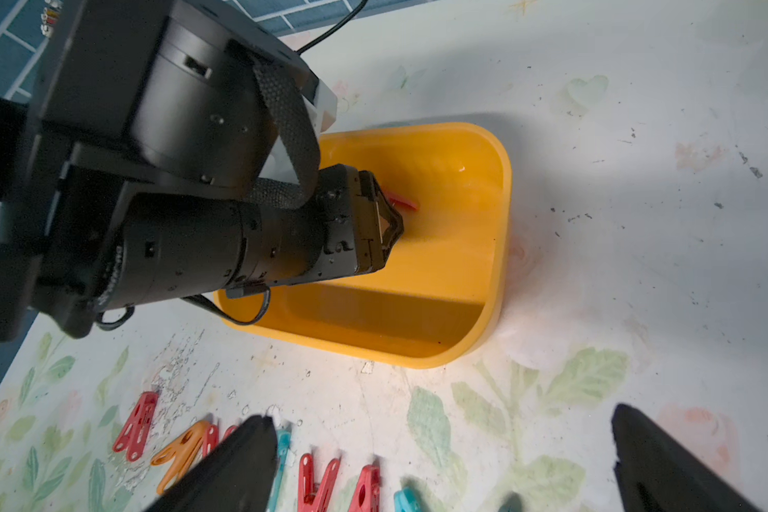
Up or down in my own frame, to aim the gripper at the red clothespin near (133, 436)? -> In the tool frame, pointing straight at the red clothespin near (133, 436) requires the gripper to move down.
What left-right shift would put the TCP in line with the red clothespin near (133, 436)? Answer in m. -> Roughly 0.297 m left for the red clothespin near (133, 436).
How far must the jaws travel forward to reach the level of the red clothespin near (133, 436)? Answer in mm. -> Approx. 156 mm.
